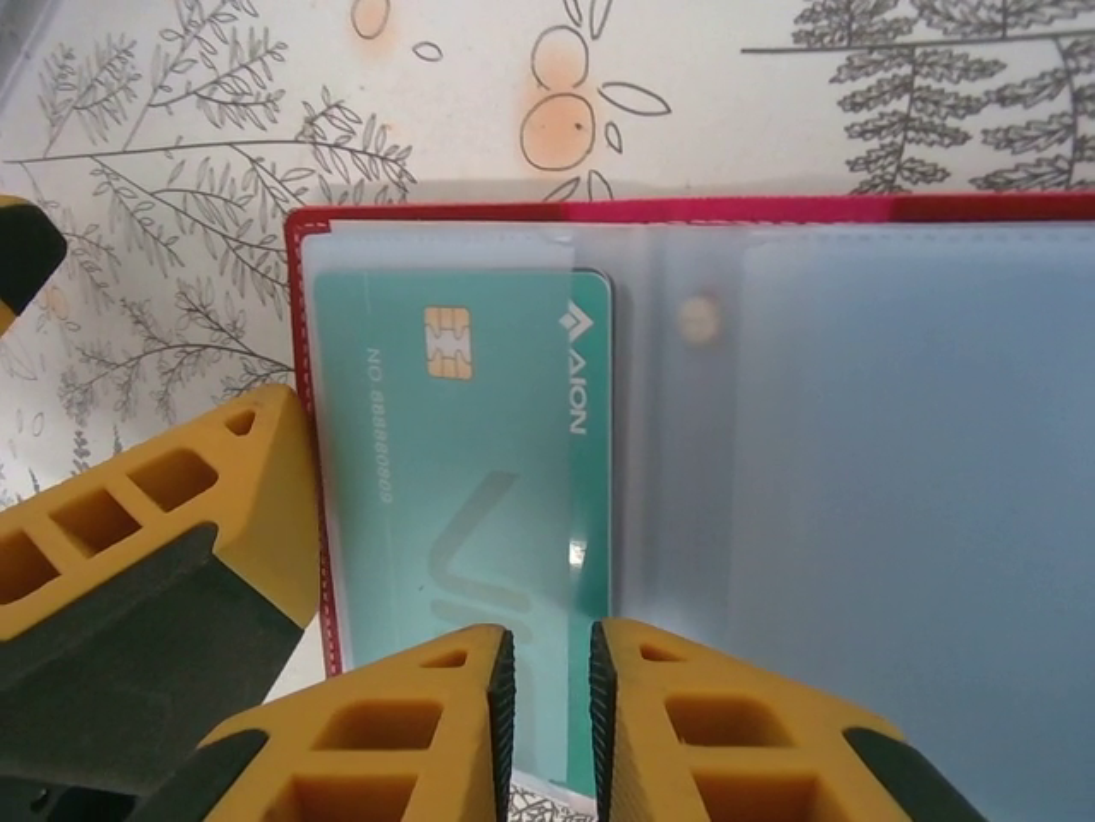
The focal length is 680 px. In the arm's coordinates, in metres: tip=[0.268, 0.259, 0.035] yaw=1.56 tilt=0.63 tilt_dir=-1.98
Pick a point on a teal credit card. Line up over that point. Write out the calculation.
Teal credit card: pixel (466, 381)
Spot straight below the gripper: (594, 619)
Offset right in the picture ≈ -0.021 m
Offset up in the picture ≈ 0.036 m
Picture right, in the arm's axes = (cos(yaw), sin(yaw)) = (cos(1.56), sin(1.56)) = (0.011, 1.000)
Picture up, in the arm's axes = (-sin(yaw), cos(yaw)) = (-1.000, 0.011)
Move = offset right * picture right + offset up * picture up = -0.021 * (0.011, 1.000) + 0.036 * (-1.000, 0.011) = (-0.036, -0.021) m
Goal = tip + move = (0.268, 0.259) + (-0.036, -0.021) = (0.232, 0.238) m
Length of the move = sqrt((-0.036)^2 + (-0.021)^2) = 0.042 m
Lined up before moving (within 0.02 m)? 0.042 >= 0.02, so no
